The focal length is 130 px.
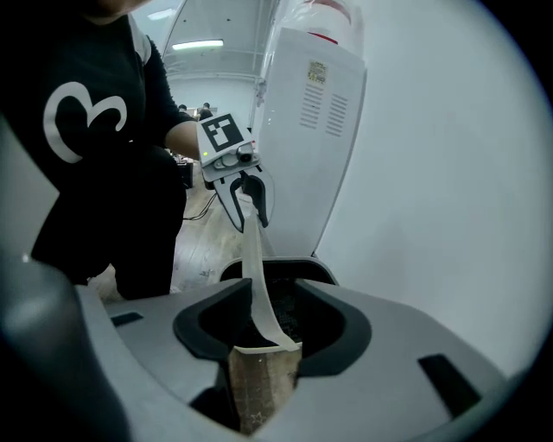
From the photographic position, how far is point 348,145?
0.349 metres

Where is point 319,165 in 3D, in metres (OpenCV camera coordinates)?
(0.131, -0.161, 0.371)

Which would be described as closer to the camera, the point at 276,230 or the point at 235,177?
the point at 235,177

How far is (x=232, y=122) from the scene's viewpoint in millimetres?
172

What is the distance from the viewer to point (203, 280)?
0.453 m

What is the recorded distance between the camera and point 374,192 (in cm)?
29.1

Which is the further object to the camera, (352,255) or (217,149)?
(352,255)

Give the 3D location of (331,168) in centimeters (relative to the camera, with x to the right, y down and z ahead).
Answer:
(17.5, -15.6, 38.2)

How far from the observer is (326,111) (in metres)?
0.292

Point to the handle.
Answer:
[254,276]

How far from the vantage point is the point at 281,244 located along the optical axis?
1.668 ft

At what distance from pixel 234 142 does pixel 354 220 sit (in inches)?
14.67

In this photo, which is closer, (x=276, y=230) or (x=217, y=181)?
(x=217, y=181)

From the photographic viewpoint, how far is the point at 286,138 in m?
0.319

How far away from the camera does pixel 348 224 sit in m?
0.383

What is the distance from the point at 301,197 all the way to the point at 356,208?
0.565 feet

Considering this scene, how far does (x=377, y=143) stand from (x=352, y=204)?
0.187 meters

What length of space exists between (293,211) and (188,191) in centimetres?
129.6
